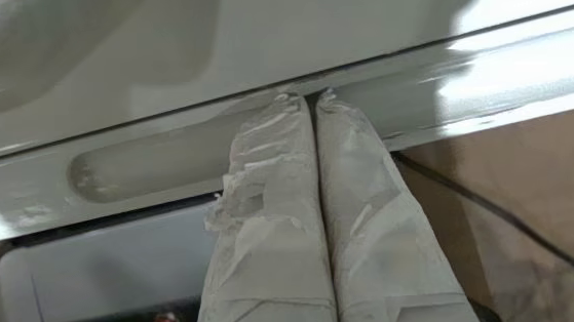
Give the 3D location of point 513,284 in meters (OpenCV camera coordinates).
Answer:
(0.283, 0.156, 0.847)

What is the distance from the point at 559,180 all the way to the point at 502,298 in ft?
0.577

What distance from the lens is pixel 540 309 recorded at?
0.858 metres

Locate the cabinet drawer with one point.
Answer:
[519,55]

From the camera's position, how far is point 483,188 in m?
0.793

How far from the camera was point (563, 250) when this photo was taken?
0.820 meters

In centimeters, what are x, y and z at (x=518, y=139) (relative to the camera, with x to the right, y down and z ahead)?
(26.2, -2.4, 77.0)

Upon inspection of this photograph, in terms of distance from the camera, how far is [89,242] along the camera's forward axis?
22.75 inches

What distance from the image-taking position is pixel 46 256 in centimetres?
58.8

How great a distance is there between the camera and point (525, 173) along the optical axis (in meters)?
0.781

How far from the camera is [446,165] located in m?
0.786

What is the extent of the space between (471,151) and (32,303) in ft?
1.661

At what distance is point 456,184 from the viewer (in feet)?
2.602
